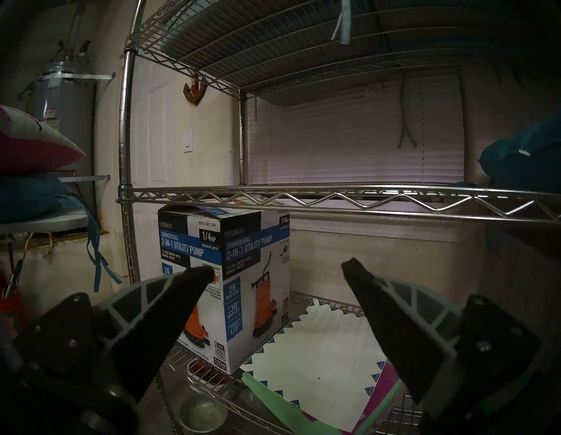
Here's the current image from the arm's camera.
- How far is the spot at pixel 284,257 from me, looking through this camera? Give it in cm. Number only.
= 50.9
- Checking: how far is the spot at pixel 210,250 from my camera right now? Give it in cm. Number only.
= 36.8
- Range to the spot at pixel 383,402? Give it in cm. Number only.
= 28.1
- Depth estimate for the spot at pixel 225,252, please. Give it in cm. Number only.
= 36.1
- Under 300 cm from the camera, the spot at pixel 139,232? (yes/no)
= Yes
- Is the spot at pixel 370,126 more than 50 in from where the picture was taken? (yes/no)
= No
